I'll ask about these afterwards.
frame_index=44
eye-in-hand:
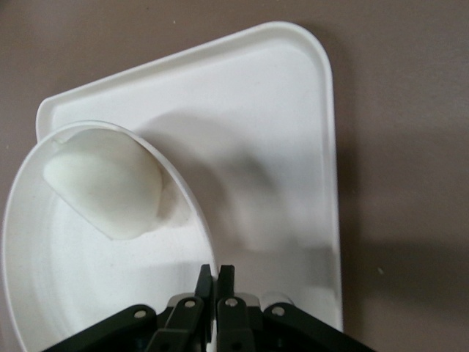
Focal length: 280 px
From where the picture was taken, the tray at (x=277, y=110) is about 0.163 m away.
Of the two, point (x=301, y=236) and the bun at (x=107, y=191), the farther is point (x=301, y=236).
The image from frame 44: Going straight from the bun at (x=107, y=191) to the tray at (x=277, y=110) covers 0.101 m.
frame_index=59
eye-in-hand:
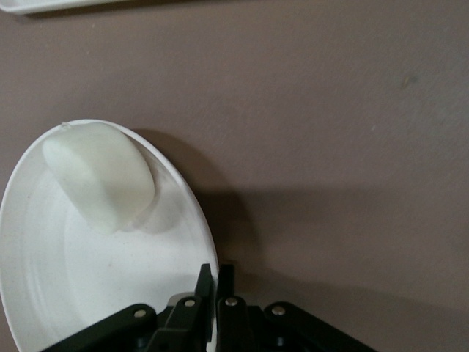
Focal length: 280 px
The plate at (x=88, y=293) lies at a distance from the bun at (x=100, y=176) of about 0.106 m.
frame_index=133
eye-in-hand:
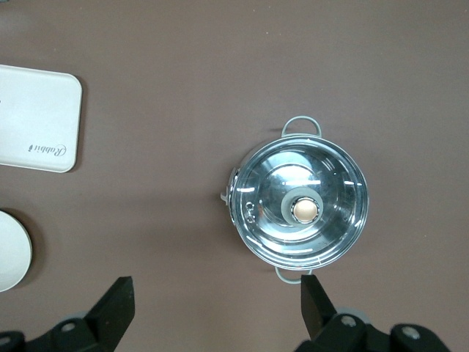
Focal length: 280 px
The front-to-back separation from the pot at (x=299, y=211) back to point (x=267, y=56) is 0.145 m.
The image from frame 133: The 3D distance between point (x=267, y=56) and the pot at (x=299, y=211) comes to 0.348 m.
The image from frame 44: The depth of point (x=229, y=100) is 0.180 m.
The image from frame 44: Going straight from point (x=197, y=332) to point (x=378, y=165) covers 0.113 m.
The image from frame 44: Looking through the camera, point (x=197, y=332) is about 0.102 m away.
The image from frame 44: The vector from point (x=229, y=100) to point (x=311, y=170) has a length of 0.068 m.
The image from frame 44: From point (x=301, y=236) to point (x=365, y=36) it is 0.109 m.
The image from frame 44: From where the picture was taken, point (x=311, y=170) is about 0.157 m away.
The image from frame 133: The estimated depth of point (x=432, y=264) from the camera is 0.633 m.
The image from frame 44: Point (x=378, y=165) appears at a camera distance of 0.141 m.
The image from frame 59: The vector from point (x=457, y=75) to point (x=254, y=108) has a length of 0.093 m.
